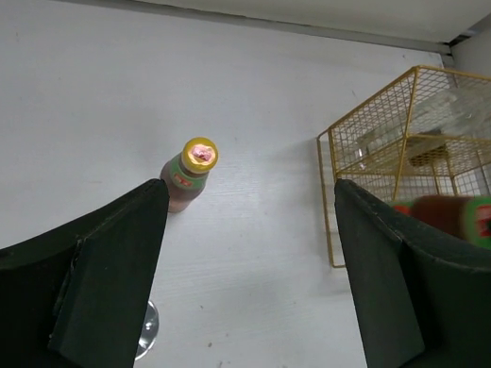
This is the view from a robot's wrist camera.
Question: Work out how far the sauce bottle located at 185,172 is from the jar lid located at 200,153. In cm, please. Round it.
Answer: 3 cm

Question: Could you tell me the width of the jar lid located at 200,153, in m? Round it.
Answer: 0.03 m

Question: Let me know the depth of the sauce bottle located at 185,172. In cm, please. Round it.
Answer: 36 cm

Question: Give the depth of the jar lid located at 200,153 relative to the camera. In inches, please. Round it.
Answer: 13 in

